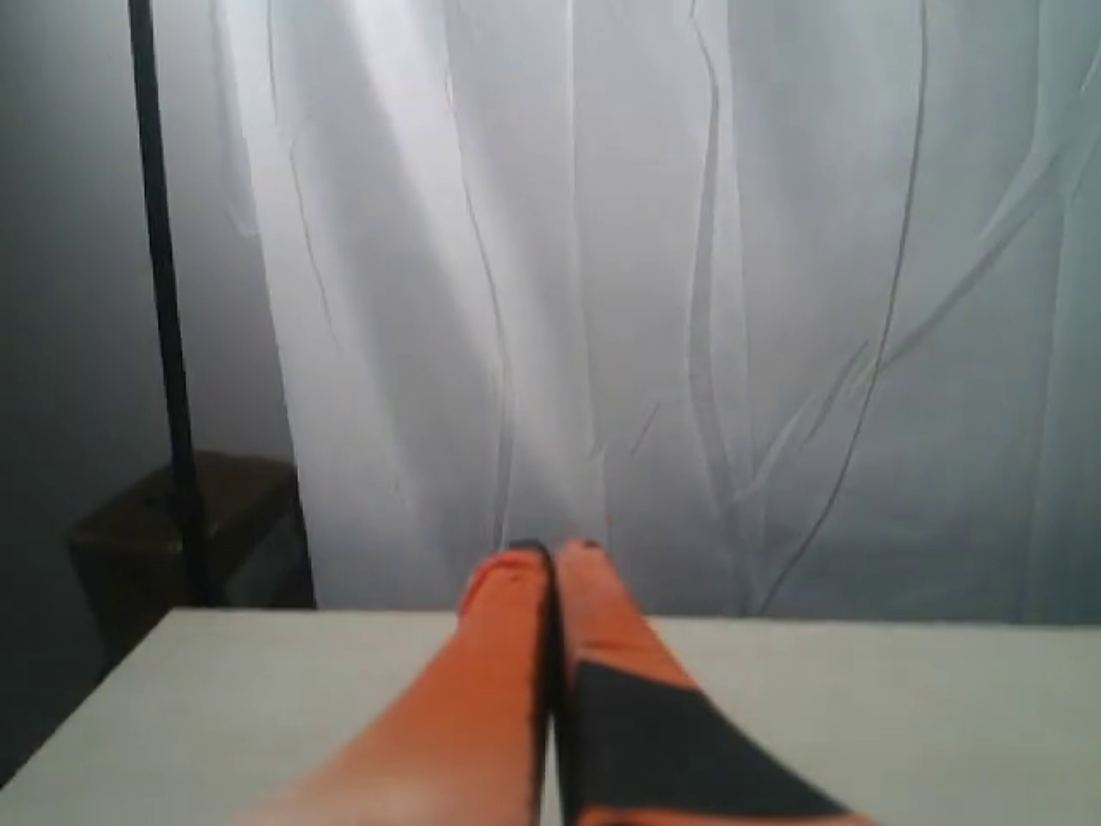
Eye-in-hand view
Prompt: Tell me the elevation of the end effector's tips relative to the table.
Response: 35.3 cm

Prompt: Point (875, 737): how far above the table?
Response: 0.0 cm

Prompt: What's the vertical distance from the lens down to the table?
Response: 41.9 cm

